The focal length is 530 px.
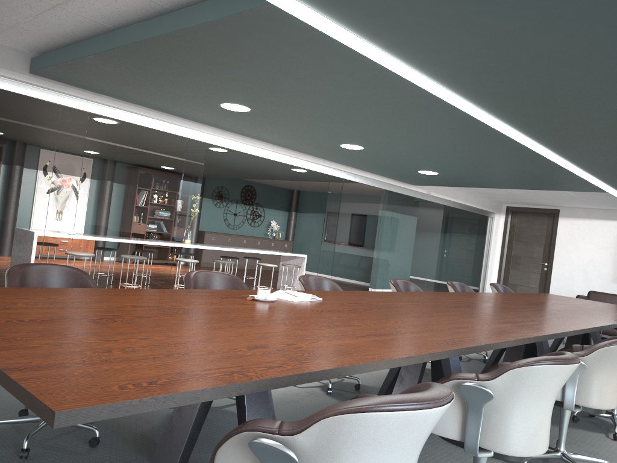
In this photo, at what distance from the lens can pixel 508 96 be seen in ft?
10.4

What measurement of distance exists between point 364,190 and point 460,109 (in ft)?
13.3

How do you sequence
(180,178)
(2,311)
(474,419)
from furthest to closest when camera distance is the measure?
(180,178) → (474,419) → (2,311)

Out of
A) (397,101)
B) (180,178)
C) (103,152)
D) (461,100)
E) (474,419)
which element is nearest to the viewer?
(474,419)

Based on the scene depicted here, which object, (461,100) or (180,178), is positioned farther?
(180,178)

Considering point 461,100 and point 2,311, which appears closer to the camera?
point 2,311

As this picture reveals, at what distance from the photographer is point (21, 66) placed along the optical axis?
4140 mm

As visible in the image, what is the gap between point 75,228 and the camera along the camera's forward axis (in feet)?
15.3

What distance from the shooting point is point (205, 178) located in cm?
1241

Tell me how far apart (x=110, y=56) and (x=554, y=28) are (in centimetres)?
260

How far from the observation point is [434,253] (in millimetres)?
9278

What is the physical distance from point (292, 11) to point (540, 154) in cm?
325

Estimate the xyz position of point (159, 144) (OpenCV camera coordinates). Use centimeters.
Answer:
(-145, -84, 518)

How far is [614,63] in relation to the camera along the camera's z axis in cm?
247

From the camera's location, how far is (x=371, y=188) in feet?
25.5

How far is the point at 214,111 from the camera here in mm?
4714

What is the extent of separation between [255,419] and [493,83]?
2.46m

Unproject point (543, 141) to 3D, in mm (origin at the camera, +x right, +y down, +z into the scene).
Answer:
(1857, -713, 4228)

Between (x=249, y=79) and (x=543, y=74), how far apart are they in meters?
1.79

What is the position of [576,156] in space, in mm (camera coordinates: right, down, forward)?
(2325, -651, 4639)

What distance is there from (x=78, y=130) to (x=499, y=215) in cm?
866

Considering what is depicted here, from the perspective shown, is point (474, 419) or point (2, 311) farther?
point (474, 419)

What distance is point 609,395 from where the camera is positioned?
2619 mm
